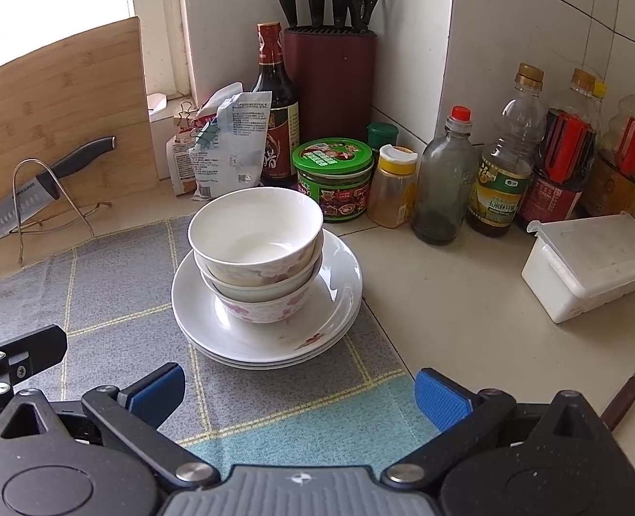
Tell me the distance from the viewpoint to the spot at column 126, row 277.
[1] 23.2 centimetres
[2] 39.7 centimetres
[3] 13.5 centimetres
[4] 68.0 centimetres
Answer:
2
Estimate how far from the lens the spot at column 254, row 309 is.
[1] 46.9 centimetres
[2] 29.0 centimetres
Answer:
2
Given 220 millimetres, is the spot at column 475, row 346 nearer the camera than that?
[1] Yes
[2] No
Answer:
2
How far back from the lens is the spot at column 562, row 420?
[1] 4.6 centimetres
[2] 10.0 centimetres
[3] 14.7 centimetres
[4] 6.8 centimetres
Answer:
4
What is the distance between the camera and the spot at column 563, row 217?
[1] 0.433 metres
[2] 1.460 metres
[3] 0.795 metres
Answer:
1
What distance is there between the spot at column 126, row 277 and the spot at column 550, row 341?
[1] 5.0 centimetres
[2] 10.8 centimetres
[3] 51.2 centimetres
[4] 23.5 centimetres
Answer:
3
